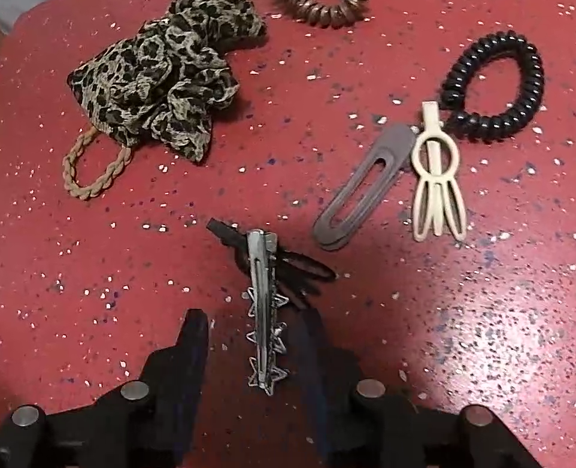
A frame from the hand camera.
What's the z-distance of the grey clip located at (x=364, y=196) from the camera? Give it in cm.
14.0 centimetres.
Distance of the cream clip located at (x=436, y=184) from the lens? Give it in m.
0.133 metres.
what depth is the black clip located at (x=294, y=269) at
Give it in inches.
5.6 inches.
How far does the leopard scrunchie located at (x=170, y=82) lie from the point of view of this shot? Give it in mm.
152 millimetres.
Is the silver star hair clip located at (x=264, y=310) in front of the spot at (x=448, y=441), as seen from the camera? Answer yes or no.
No.
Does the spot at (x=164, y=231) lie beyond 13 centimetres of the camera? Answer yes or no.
Yes.
